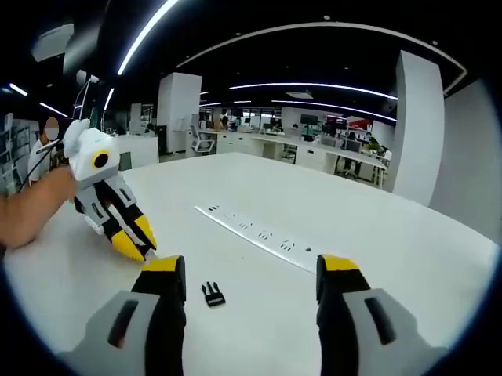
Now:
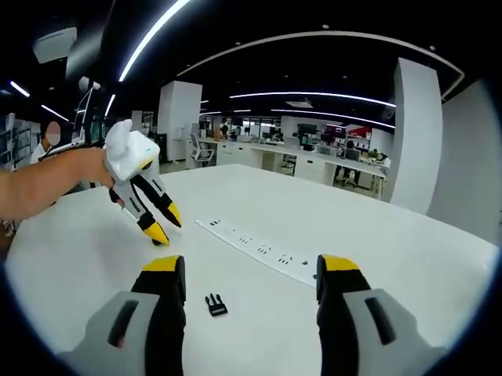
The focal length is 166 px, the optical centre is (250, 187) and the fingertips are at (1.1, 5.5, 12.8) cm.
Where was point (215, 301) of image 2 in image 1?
[212, 290]
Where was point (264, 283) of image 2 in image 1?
[265, 271]
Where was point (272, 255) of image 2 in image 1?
[274, 241]
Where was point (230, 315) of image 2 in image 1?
[228, 305]
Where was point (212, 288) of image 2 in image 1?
[208, 276]
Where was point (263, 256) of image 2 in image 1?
[265, 242]
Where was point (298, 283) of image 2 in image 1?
[300, 271]
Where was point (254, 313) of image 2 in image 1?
[254, 303]
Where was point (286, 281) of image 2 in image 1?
[288, 268]
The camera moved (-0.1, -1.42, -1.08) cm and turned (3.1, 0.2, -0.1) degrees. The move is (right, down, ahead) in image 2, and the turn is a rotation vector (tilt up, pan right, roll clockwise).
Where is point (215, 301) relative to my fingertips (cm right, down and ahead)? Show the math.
Same point in image 1: (212, 290)
Lens distortion: too large to triangulate
Estimated depth ~ 16.9 cm
Right of the camera ~ -4.4 cm
Down from the camera ~ 14.3 cm
From the fingertips = (right, down, depth) - fingertips = (-4.4, 14.3, 16.9) - (1.1, 5.5, 12.8) = (-5.5, 8.8, 4.1) cm
Between the fingers? no
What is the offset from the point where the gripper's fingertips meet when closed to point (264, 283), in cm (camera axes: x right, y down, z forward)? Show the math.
Same point in image 1: (265, 271)
Lens distortion: too large to triangulate
Estimated depth ~ 21.0 cm
Right of the camera ~ 2.1 cm
Down from the camera ~ 14.0 cm
From the fingertips = (right, down, depth) - fingertips = (2.1, 14.0, 21.0) - (1.1, 5.5, 12.8) = (1.0, 8.5, 8.2) cm
Between the fingers? no
